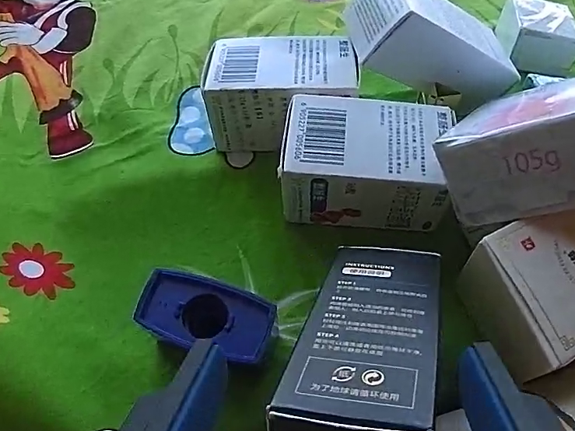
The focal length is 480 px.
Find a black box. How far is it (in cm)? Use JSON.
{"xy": [350, 413], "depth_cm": 10.1}
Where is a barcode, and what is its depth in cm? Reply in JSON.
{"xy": [324, 132], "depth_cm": 18.4}
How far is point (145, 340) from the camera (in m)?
0.180
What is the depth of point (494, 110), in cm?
18.2
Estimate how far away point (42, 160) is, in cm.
22.0
